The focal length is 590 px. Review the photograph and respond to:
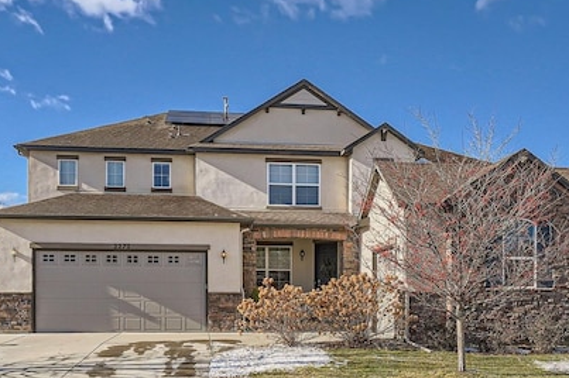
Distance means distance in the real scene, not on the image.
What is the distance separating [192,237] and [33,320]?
16.0 ft

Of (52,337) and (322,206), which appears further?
(322,206)

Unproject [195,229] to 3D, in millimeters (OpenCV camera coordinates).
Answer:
(-2608, 1186, 17446)

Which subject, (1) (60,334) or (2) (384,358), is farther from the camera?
(1) (60,334)

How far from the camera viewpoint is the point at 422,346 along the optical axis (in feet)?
47.0

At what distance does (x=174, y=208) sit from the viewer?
1812 cm

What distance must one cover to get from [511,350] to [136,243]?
34.3ft

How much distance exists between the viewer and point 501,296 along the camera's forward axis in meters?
11.7

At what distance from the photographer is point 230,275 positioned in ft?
56.9

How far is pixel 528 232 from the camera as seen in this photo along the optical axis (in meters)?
15.2

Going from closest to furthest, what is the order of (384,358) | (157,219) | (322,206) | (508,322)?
1. (384,358)
2. (508,322)
3. (157,219)
4. (322,206)

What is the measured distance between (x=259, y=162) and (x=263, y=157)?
242mm

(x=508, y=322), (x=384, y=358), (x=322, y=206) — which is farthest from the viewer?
(x=322, y=206)

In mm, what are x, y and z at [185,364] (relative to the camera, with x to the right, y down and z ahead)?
(-1951, 3483, 11751)

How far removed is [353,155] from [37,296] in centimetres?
1060

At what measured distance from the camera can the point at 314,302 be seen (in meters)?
13.7

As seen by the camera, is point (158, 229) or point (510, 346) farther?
point (158, 229)

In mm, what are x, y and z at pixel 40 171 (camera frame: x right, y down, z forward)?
(-8288, -597, 20363)

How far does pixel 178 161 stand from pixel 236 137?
7.24 ft

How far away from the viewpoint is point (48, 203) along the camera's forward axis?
1775 cm

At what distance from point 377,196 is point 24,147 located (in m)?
12.0

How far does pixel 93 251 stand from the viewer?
17.0 m

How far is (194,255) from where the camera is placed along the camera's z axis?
57.1 ft
